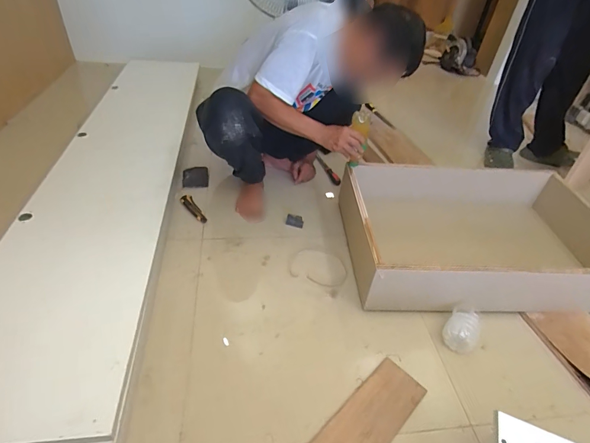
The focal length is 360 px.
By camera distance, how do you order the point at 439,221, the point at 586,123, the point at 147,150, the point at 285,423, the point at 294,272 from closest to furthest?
the point at 285,423 < the point at 294,272 < the point at 439,221 < the point at 147,150 < the point at 586,123

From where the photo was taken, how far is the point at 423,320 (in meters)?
0.971

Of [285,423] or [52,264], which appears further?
[52,264]

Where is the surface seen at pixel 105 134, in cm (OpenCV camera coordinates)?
(-76.8, -35.2, 146.3)

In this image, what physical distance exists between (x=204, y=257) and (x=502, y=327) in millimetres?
850

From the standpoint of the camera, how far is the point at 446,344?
0.917 m

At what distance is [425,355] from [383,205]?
1.986 feet

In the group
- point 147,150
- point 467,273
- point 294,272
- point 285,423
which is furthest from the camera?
point 147,150

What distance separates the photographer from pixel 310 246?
3.833 feet

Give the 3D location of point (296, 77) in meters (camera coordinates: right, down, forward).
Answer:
(0.004, -0.430, 1.075)

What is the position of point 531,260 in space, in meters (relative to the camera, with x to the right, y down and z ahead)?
(0.877, 0.144, 1.336)

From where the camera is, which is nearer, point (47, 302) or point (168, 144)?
point (47, 302)

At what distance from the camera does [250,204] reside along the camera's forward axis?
1285 millimetres

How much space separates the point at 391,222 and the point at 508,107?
78.6 centimetres

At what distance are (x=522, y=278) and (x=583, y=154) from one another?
85.5 cm

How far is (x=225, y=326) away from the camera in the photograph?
0.915 metres

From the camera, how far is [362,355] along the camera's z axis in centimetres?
88.2

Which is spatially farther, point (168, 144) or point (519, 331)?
point (168, 144)

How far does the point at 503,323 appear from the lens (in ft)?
3.184

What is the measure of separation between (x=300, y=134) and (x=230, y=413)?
78.7 centimetres

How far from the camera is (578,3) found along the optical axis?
48.65 inches

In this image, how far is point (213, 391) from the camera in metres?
0.792

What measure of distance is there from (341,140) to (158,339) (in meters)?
0.755
